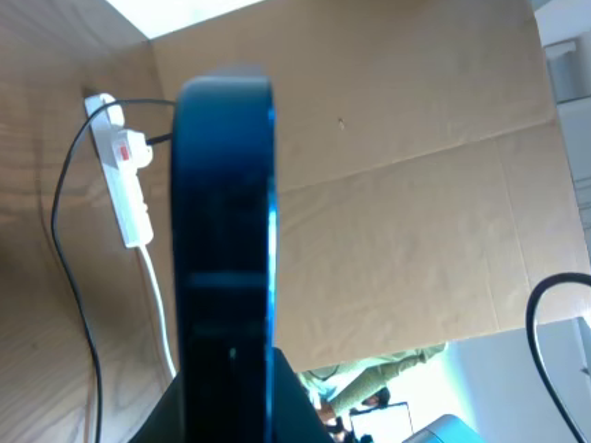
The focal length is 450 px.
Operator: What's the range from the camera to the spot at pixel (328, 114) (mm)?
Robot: 969 millimeters
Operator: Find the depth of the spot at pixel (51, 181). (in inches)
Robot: 16.8 inches
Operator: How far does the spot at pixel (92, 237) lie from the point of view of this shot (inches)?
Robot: 19.3 inches
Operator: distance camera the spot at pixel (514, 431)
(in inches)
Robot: 129.2 inches
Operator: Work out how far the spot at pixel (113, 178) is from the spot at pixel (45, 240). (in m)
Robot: 0.180 meters
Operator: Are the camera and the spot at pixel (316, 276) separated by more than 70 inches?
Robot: no
